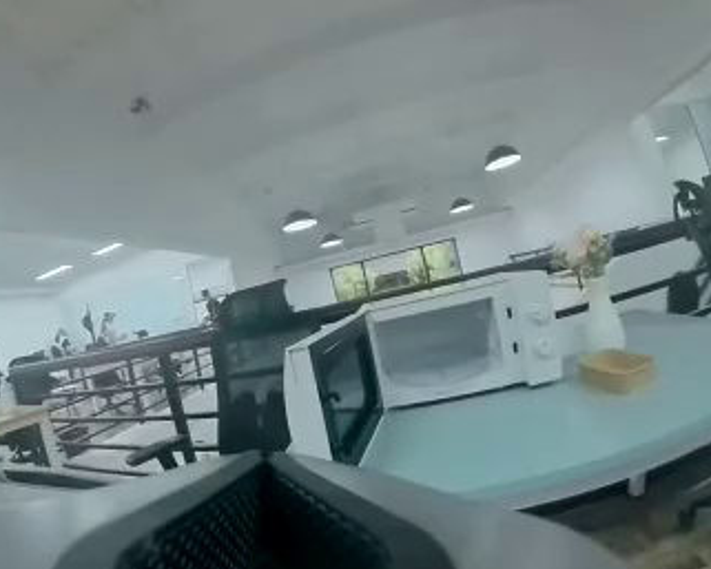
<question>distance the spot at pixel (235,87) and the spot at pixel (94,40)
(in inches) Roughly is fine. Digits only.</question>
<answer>54</answer>
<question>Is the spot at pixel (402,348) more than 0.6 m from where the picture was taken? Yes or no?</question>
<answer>Yes.</answer>
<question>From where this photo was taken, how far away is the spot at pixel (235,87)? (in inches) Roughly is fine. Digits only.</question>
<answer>113</answer>
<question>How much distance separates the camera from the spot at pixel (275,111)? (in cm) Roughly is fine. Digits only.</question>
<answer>338</answer>
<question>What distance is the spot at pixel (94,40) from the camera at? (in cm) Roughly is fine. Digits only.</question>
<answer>173</answer>
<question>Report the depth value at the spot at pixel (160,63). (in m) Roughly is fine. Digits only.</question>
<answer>2.22</answer>
